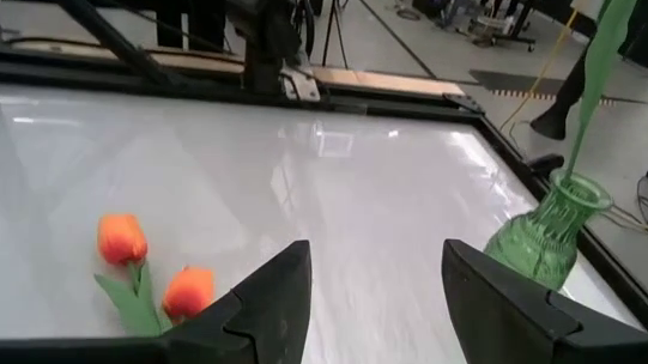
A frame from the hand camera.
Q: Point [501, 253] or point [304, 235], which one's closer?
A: point [501, 253]
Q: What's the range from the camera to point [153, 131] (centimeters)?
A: about 48.8 cm
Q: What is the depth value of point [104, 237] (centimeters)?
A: about 31.0 cm
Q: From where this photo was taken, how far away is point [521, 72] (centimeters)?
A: about 390.3 cm
